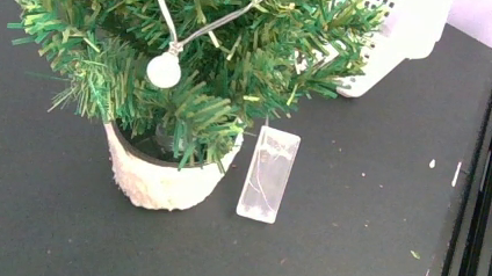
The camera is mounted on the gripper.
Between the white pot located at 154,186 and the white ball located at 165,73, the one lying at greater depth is the white pot.
